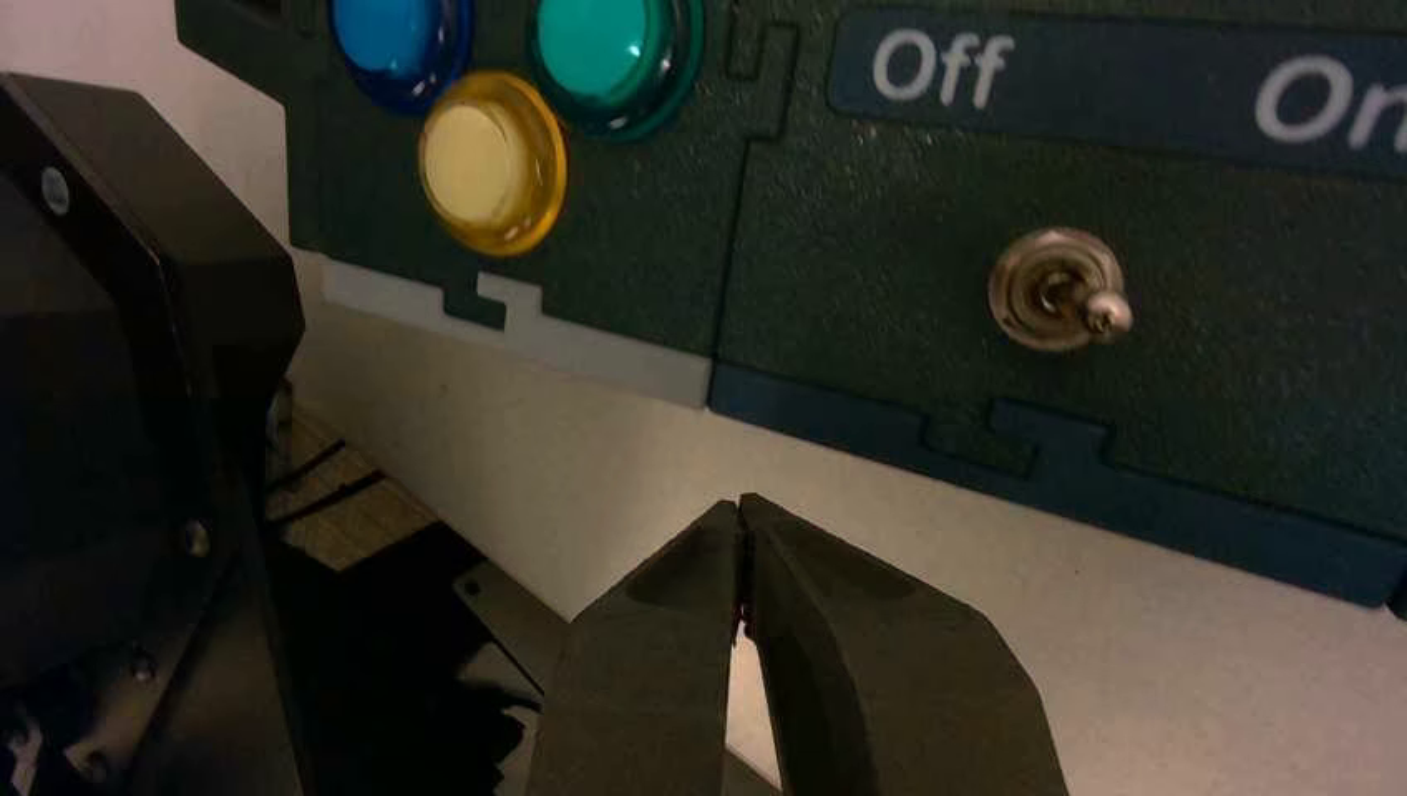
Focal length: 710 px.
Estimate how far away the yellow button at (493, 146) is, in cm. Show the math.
Actual span ≈ 3.3 cm
Endpoints: (493, 70), (493, 256)
Span in the image = 256 - 70 = 186 px
Depth = focal length · actual span / span in the image = 710 · 3.3 / 186 = 12.6 cm
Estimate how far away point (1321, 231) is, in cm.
8.3
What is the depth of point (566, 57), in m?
0.110
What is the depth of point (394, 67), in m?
0.129
